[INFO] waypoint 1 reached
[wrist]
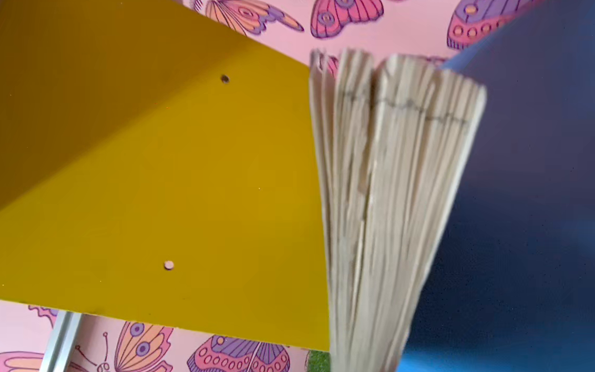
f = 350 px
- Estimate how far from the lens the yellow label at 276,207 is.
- approx. 10.7 inches
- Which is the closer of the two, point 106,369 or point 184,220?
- point 184,220
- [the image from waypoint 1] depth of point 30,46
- approx. 9.5 inches
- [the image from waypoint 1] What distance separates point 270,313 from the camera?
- approx. 10.3 inches
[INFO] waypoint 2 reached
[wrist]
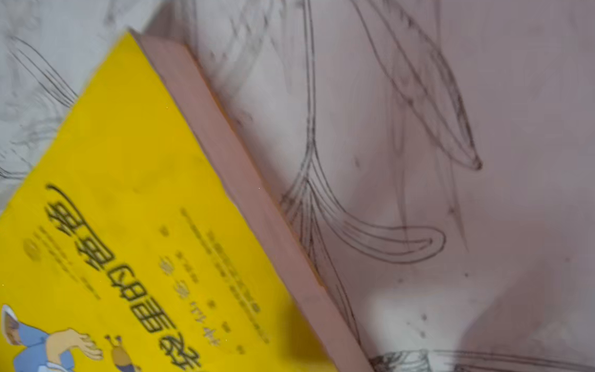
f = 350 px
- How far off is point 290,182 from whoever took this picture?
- approx. 4.4 inches
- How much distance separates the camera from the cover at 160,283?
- approx. 5.0 inches
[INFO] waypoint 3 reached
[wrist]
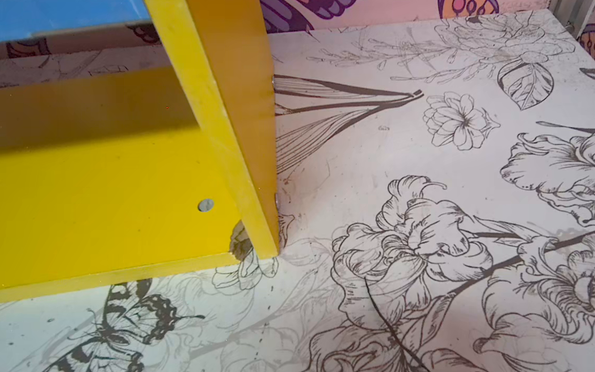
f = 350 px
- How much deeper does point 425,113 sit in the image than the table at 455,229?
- approx. 2.8 inches
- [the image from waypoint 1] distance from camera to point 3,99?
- approx. 9.2 inches
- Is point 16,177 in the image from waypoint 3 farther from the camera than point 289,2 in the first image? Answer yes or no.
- no
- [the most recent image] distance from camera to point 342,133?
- approx. 10.7 inches
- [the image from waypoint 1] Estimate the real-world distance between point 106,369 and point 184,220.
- approx. 19.0 inches
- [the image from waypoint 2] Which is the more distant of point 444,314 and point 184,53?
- point 184,53
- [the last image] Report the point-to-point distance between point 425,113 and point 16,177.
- approx. 11.7 inches
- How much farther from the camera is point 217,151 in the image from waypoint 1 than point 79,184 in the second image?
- 5.1 inches
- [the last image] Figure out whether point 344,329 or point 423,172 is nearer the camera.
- point 344,329
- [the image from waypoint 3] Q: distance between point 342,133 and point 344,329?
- approx. 5.6 inches
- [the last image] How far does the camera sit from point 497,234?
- approx. 7.7 inches
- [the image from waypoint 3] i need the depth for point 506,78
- approx. 11.3 inches
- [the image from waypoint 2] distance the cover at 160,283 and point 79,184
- approx. 1.7 inches
